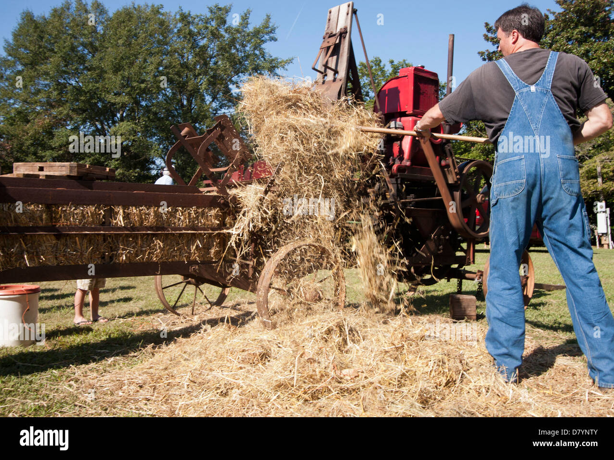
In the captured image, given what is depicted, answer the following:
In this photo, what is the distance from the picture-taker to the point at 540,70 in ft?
8.94

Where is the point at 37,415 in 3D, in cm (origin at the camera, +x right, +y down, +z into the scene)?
(-180, 124, 278)

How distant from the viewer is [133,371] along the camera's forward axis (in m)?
3.43

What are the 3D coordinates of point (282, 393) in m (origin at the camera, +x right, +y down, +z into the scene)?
(-0.16, 1.04, 2.64)

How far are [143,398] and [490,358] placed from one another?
103 inches

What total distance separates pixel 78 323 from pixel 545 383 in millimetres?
5133

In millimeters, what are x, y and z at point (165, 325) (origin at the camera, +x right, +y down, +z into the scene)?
(-1748, 1180, 5121)

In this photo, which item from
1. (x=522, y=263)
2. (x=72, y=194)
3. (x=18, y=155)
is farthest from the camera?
(x=18, y=155)

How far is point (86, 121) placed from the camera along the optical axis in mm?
21720

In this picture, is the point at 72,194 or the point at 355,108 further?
the point at 355,108

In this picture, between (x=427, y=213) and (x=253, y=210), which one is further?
(x=427, y=213)

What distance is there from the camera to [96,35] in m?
24.3

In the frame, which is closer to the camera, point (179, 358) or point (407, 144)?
point (179, 358)

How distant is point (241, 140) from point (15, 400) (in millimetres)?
2935

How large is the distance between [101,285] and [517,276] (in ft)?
15.8

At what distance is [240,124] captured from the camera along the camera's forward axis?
4671 mm

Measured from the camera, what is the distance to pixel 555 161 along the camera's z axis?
2665mm

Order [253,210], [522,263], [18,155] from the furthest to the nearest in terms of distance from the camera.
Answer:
[18,155]
[522,263]
[253,210]

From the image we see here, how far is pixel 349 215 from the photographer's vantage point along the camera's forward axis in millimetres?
4369

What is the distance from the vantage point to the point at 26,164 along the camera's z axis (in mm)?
3465

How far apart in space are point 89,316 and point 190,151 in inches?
125

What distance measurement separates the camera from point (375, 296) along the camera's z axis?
4.47 meters

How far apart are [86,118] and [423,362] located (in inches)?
921
